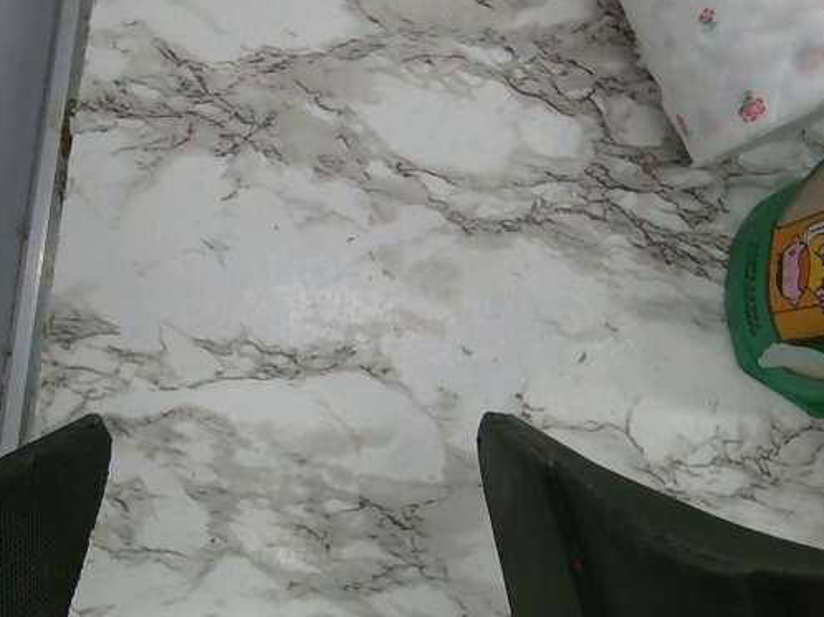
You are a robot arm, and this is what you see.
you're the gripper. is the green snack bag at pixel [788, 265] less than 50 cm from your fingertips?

Yep.

